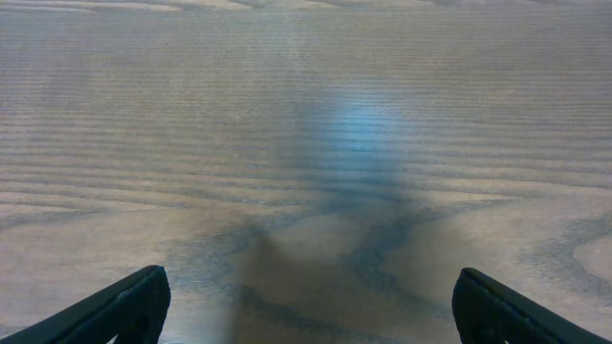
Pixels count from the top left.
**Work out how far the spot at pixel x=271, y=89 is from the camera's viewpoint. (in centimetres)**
22.8 cm

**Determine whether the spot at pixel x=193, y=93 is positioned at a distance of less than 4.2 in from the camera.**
no

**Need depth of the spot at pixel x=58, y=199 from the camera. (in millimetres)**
192 mm

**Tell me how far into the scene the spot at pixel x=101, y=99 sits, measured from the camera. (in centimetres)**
22.5 cm

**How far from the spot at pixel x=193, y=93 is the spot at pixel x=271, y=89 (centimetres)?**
5.7 cm

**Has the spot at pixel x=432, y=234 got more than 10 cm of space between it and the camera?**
yes

